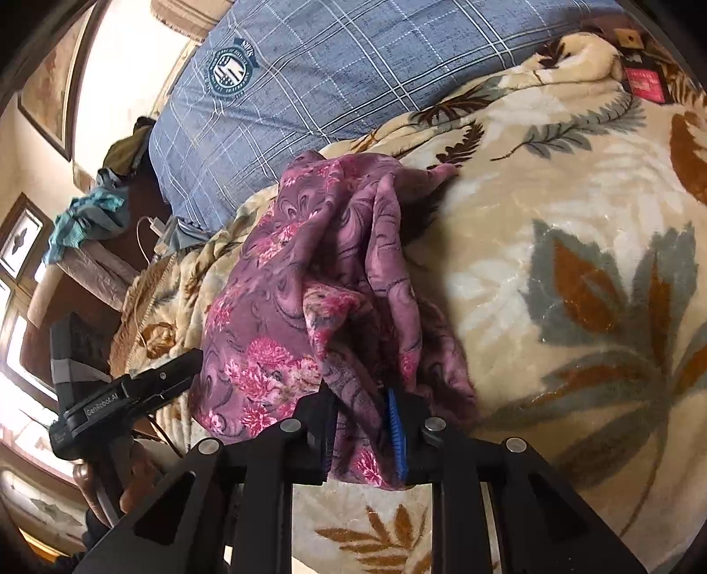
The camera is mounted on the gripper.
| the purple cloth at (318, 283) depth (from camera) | 12 cm |
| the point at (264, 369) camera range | 12 cm |
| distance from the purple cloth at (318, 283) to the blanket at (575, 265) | 12 cm |
